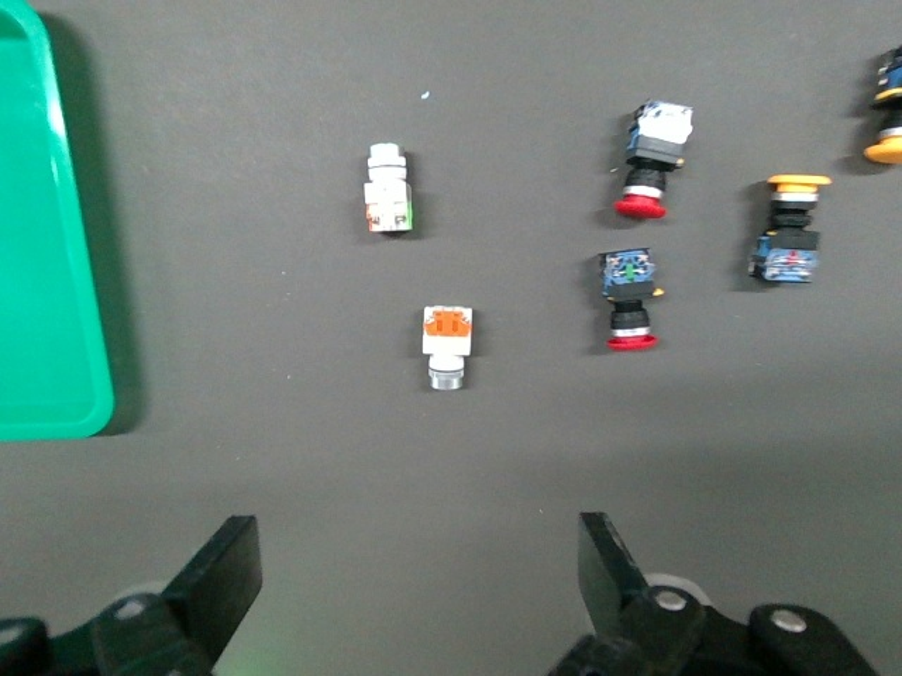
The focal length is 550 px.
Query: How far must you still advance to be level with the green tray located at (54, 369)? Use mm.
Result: roughly 296 millimeters
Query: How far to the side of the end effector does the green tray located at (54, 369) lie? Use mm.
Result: 330 millimeters to the left
